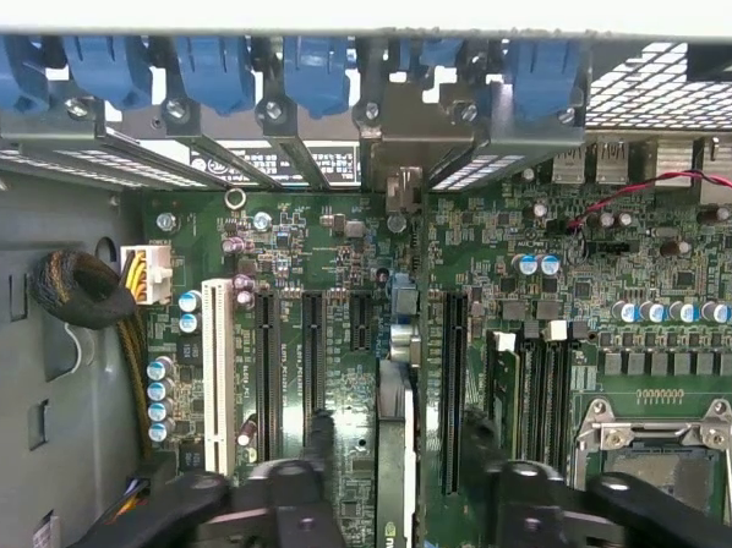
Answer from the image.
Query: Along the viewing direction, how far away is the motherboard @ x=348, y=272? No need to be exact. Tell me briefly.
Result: Around 21 centimetres.
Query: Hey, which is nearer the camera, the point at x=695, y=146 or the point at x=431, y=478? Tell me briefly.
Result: The point at x=695, y=146 is nearer the lens.
